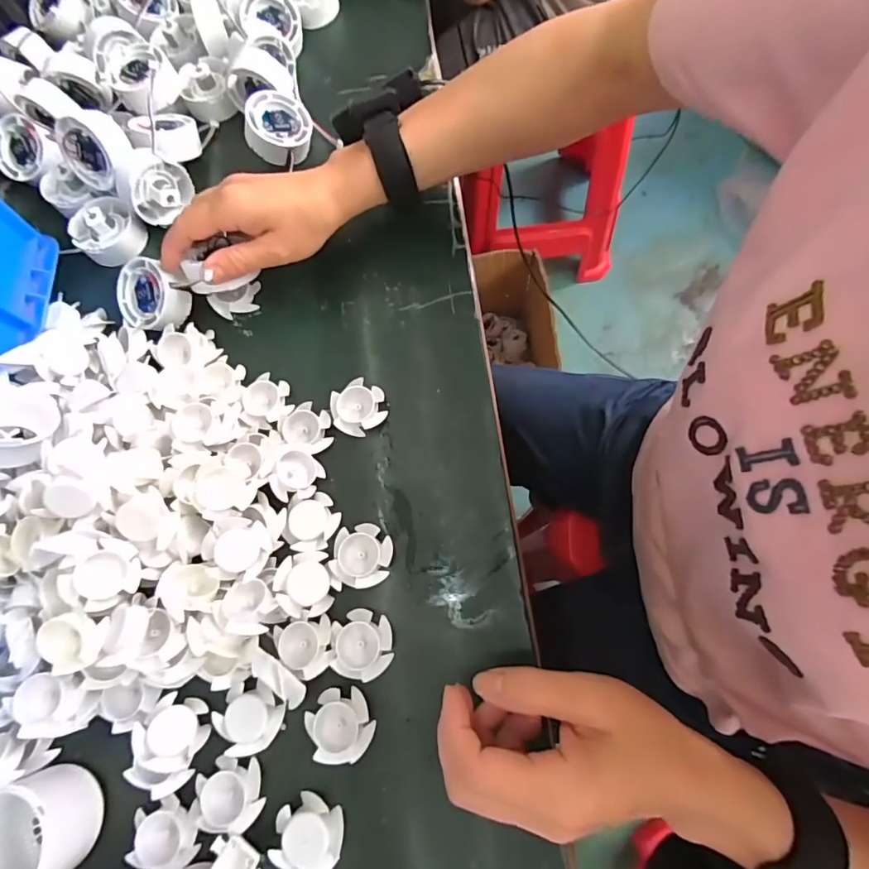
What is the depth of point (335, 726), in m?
0.289
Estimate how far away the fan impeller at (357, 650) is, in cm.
30.5
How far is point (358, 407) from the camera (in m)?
0.349
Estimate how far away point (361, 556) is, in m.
0.318
